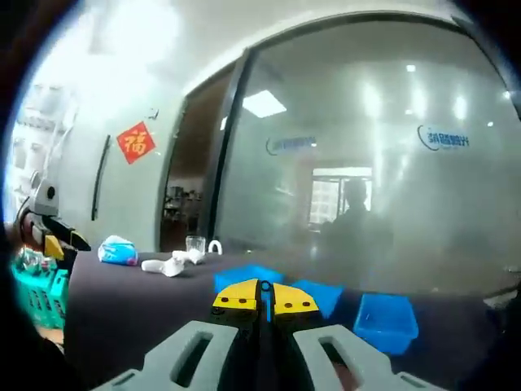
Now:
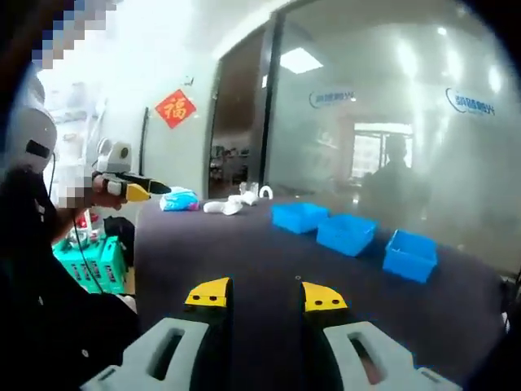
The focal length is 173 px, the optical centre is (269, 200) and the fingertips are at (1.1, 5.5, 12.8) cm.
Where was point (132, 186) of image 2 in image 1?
[49, 239]
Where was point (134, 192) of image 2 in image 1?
[51, 246]
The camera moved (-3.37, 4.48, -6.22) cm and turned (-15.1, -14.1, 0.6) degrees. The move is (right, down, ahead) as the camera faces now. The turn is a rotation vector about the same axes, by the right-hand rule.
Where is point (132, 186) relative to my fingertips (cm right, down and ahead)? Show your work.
In image 1: (49, 239)
Lens distortion: too large to triangulate
Estimated depth ≈ 21.7 cm
Right of the camera ≈ -22.6 cm
Down from the camera ≈ -2.2 cm
Offset = (right, down, depth) - fingertips = (-22.6, -2.2, 21.7) - (1.1, 5.5, 12.8) = (-23.7, -7.7, 8.9) cm
Between the fingers? no
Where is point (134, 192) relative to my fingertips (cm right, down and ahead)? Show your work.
In image 1: (51, 246)
Lens distortion: too large to triangulate
Estimated depth ≈ 22.0 cm
Right of the camera ≈ -22.2 cm
Down from the camera ≈ -1.3 cm
Offset = (right, down, depth) - fingertips = (-22.2, -1.3, 22.0) - (1.1, 5.5, 12.8) = (-23.3, -6.8, 9.2) cm
Between the fingers? no
